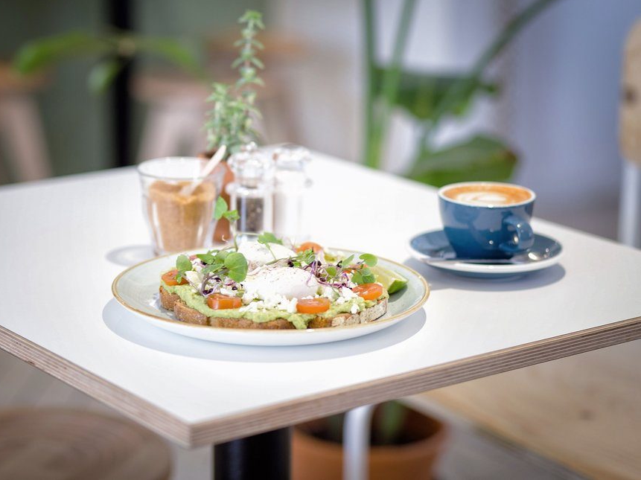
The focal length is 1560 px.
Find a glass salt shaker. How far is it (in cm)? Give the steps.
Location: (289, 190)
Opposite edges: (288, 238), (292, 144)
Span in the image = sqrt((292 - 288)**2 + (238 - 144)**2) = 94 px
Physical span ~ 9.8 cm
Depth = focal length * physical span / span in the image = 1560 * 9.8 / 94 = 162.6 cm
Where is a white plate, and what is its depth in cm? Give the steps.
Location: (151, 311)
Opposite edges: (115, 298), (412, 313)
Span in the image = sqrt((412 - 115)**2 + (313 - 298)**2) = 297 px
Physical span ~ 26.2 cm
Depth = focal length * physical span / span in the image = 1560 * 26.2 / 297 = 137.6 cm
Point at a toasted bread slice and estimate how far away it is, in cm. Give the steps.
Location: (265, 325)
Opposite edges: (160, 303), (383, 314)
Span in the image = sqrt((383 - 160)**2 + (314 - 303)**2) = 223 px
Physical span ~ 19.1 cm
Depth = focal length * physical span / span in the image = 1560 * 19.1 / 223 = 133.6 cm
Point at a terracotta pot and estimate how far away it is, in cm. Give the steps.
Location: (222, 222)
Opposite edges: (213, 151), (224, 242)
Span in the image = sqrt((224 - 213)**2 + (242 - 151)**2) = 92 px
Physical span ~ 9.7 cm
Depth = focal length * physical span / span in the image = 1560 * 9.7 / 92 = 164.5 cm
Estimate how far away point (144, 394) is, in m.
1.226
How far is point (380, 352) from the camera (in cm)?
131.2
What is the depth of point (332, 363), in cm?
128.6
